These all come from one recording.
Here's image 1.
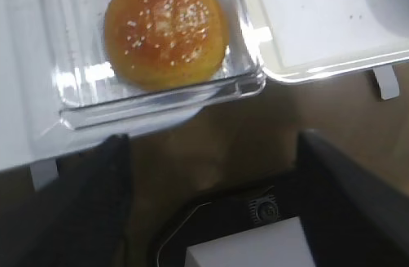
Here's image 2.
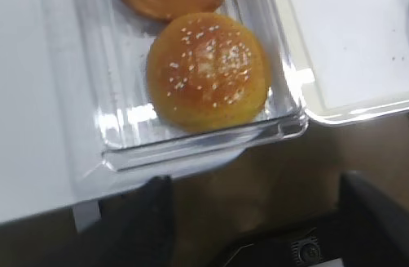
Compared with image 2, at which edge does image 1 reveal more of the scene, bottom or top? bottom
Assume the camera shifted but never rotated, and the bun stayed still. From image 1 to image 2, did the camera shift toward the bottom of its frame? no
